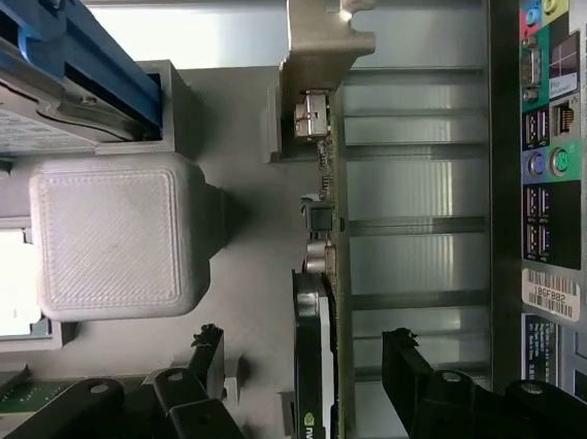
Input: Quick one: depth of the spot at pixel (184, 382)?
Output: 3.8 inches
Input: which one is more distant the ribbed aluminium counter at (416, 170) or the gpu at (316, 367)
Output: The ribbed aluminium counter
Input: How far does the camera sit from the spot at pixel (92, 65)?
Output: 4.1 inches
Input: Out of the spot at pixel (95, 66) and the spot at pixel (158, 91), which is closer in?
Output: The spot at pixel (95, 66)
